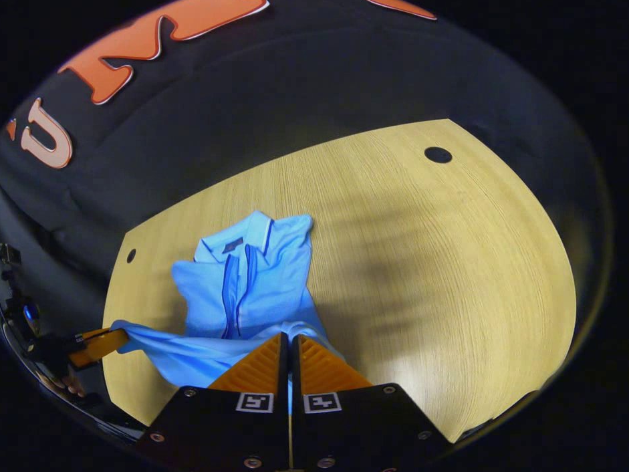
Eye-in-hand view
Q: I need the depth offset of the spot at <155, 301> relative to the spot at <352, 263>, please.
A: The spot at <155, 301> is farther by 2.4 inches.
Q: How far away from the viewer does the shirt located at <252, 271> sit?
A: Approximately 11.4 inches.
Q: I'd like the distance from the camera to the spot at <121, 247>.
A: Estimated at 20.6 inches.
